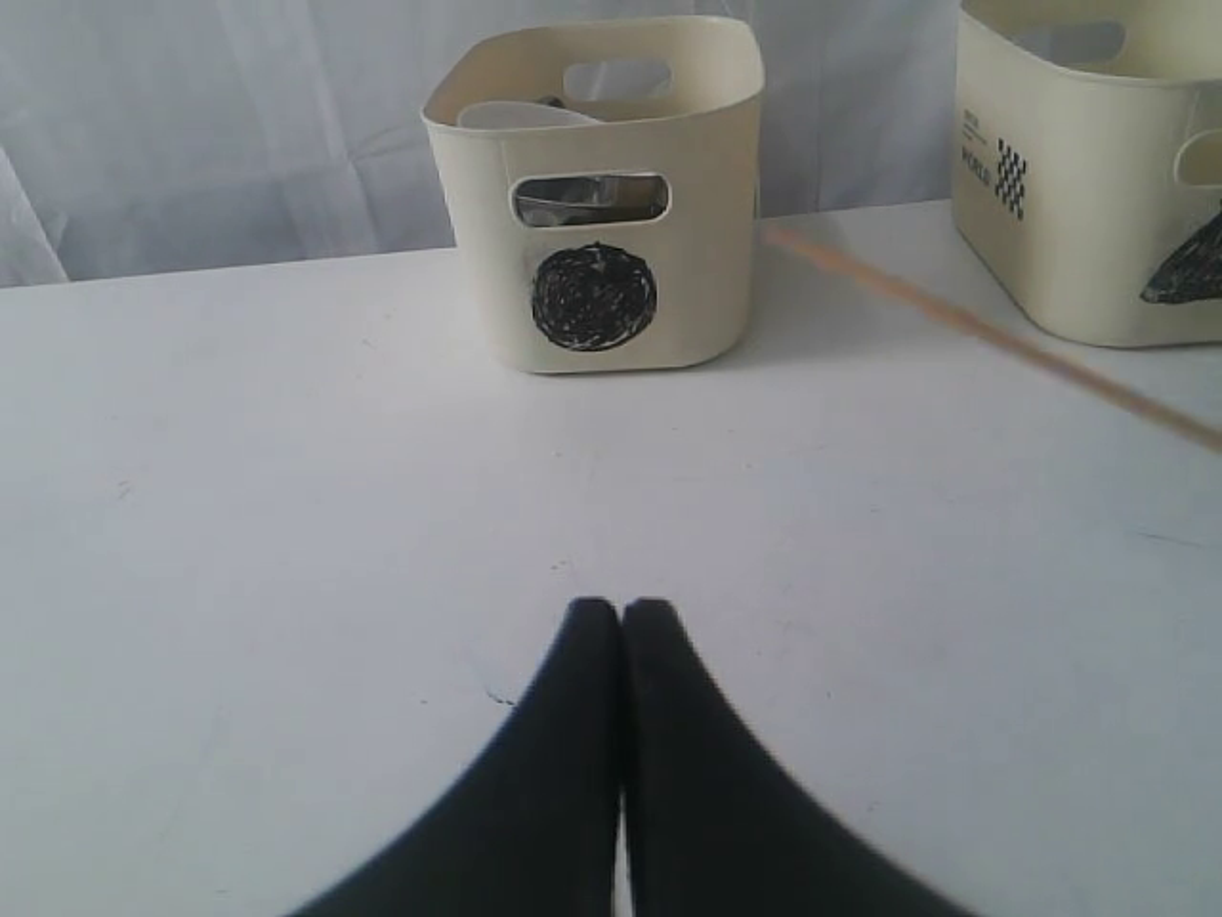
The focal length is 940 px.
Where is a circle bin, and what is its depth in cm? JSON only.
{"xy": [604, 234], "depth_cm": 47.1}
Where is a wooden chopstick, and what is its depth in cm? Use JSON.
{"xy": [821, 256], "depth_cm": 64.5}
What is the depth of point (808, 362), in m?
0.522
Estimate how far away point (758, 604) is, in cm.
36.4
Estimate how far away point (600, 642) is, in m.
0.102
